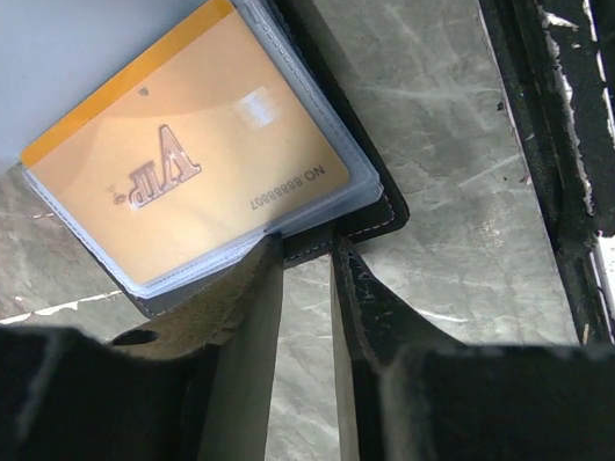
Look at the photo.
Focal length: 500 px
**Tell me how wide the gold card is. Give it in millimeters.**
about 54 millimeters

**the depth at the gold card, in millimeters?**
about 135 millimeters

